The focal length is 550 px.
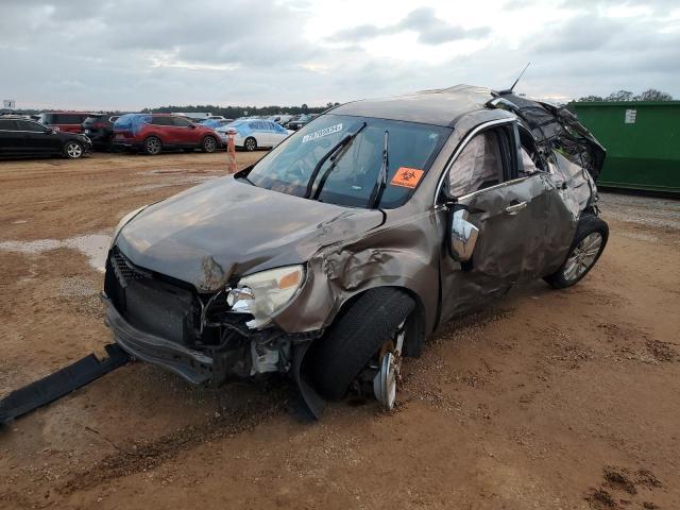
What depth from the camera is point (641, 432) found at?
11.0ft

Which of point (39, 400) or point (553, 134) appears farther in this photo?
point (553, 134)

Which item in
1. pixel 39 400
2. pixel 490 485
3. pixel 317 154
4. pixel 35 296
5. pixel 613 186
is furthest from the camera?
pixel 613 186

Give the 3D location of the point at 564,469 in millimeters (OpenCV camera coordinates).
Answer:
(1210, 1153, 2965)

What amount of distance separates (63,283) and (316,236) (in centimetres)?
359

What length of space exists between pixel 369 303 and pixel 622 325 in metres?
2.99

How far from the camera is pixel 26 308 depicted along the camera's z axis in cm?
485

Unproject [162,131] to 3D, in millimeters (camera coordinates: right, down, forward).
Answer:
(-6481, -4508, 20047)

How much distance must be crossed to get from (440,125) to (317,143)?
0.96 meters

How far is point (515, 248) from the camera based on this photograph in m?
4.35

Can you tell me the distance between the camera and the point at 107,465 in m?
2.88

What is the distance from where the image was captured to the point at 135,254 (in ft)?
10.5

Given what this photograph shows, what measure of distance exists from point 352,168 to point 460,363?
1.64 m

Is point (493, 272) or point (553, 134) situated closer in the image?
point (493, 272)

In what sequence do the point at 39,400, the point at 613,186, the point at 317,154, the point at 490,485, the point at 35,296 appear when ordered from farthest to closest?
the point at 613,186 > the point at 35,296 > the point at 317,154 > the point at 39,400 > the point at 490,485

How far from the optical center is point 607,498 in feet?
9.05

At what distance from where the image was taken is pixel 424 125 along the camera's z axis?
4055 millimetres

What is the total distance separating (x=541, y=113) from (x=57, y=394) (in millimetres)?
5053

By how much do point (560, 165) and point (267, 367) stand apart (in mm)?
3811

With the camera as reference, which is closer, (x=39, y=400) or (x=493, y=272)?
(x=39, y=400)

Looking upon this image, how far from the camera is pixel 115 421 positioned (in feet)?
10.7

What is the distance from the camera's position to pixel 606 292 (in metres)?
5.78

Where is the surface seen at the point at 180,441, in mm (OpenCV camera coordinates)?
(-898, 1047, 3092)
